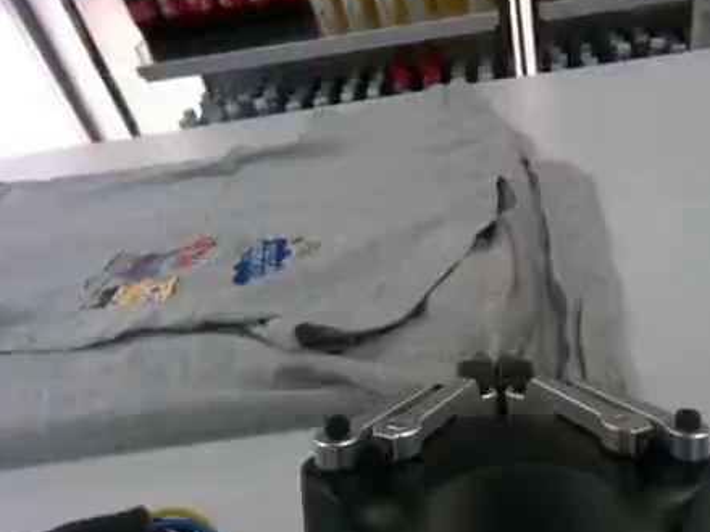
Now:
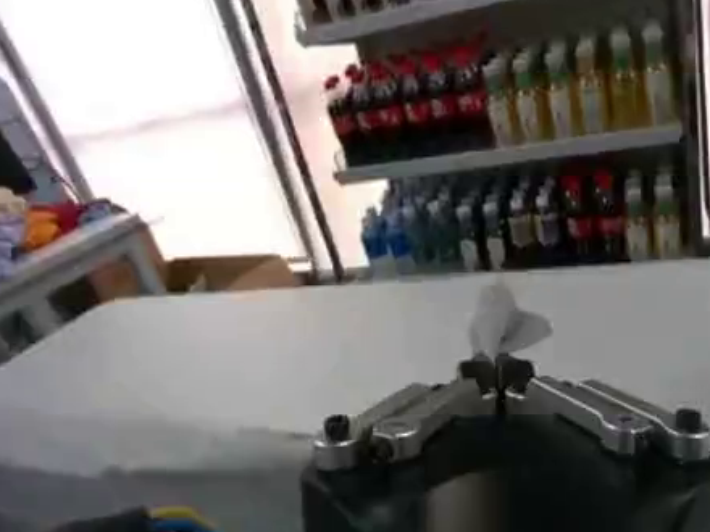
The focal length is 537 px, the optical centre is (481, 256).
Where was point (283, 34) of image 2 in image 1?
out of view
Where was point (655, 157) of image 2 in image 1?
[477, 46]
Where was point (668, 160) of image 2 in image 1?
[488, 49]
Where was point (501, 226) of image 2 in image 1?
hidden
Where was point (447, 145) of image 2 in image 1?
[268, 34]
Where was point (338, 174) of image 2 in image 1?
[142, 69]
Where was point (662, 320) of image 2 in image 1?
[475, 115]
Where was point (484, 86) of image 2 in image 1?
out of view
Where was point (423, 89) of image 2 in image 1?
out of view
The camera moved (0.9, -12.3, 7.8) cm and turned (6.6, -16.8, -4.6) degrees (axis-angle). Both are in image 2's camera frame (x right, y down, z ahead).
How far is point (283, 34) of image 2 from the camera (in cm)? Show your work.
In image 1: out of view, so can't triangulate
Estimated depth: about 200.9 cm
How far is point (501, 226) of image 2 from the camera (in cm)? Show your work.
In image 1: hidden, so can't triangulate
Estimated depth: about 140.1 cm
